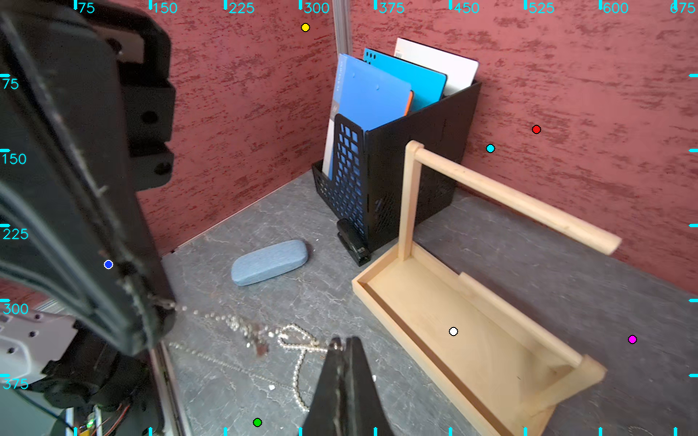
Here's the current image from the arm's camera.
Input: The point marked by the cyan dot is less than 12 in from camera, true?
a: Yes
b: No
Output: b: No
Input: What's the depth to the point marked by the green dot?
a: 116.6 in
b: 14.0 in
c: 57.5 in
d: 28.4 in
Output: b: 14.0 in
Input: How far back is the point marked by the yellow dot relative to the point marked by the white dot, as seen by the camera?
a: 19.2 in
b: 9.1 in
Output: b: 9.1 in
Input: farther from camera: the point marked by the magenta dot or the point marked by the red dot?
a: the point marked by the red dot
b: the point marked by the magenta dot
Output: a: the point marked by the red dot
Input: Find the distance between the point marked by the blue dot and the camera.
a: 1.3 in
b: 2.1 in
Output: b: 2.1 in
